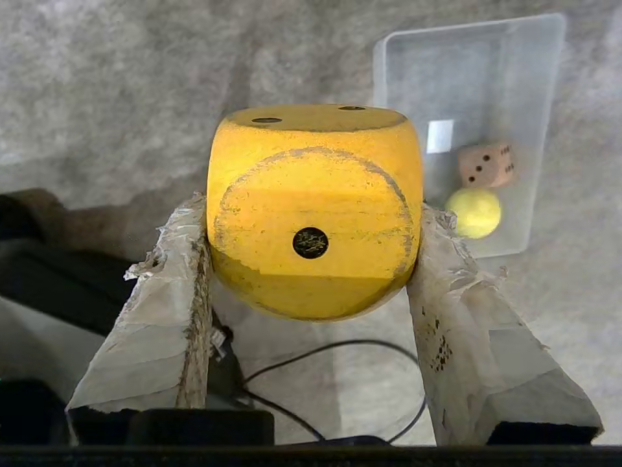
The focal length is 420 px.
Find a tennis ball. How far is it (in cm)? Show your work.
Location: (473, 211)
Edge pixels: (465, 188), (487, 236)
Apparent size = √((487 − 465)² + (236 − 188)²) = 53 px
True size ≈ 6.9 cm
Distance from the camera = focal length × true size / apparent size = 420 × 6.9 / 53 = 54.7 cm
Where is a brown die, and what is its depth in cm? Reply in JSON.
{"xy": [486, 164], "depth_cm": 49.3}
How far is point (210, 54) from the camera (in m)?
0.480
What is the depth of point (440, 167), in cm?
54.5
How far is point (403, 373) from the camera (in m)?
0.694
